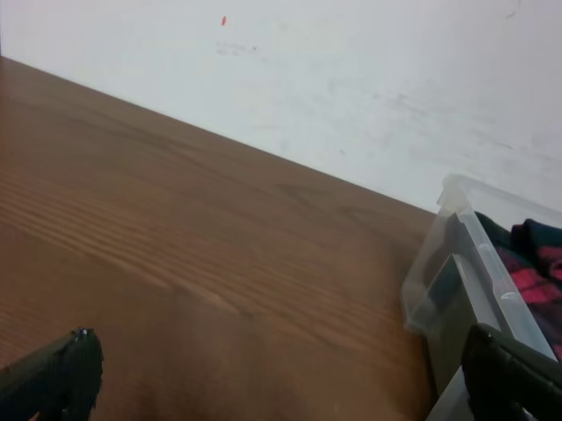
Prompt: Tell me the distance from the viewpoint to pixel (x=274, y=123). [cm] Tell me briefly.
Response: 60.0cm from the camera.

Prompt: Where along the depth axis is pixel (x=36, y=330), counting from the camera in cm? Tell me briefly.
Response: 25.3cm or so.

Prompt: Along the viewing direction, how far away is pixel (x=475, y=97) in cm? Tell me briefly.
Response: Around 53.7cm.

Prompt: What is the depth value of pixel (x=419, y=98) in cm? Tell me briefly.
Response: Pixel (x=419, y=98) sits about 54.9cm away.

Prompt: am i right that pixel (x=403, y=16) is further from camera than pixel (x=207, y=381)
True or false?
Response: True.

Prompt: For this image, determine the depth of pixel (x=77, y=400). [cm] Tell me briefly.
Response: About 8.5cm from the camera.

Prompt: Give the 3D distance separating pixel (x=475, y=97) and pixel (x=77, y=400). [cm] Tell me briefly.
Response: Around 59.0cm, point to point.

